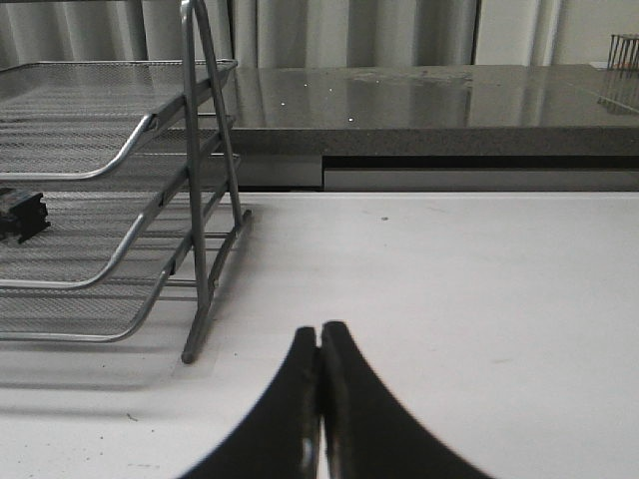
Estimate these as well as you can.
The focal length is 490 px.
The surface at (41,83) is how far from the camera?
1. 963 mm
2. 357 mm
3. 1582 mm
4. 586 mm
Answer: 4
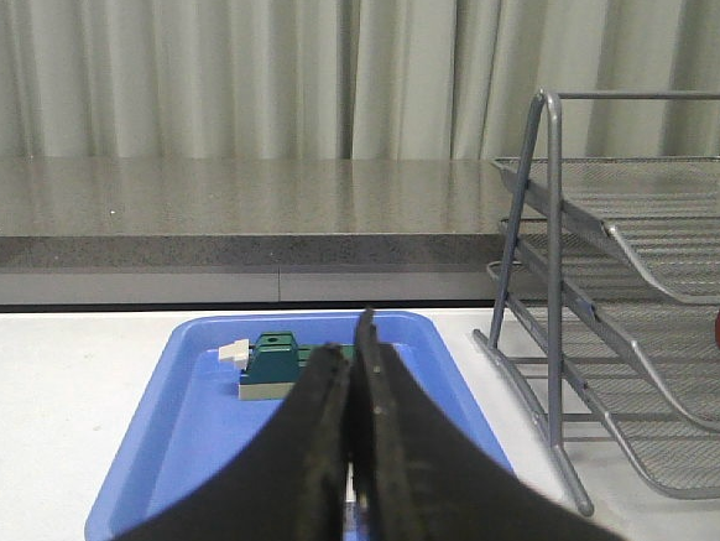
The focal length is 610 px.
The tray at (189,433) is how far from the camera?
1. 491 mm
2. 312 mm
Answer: 1
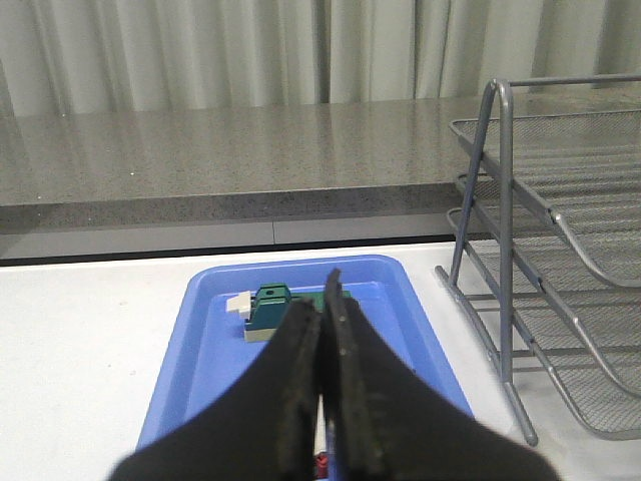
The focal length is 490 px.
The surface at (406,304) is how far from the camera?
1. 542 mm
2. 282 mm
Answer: 1
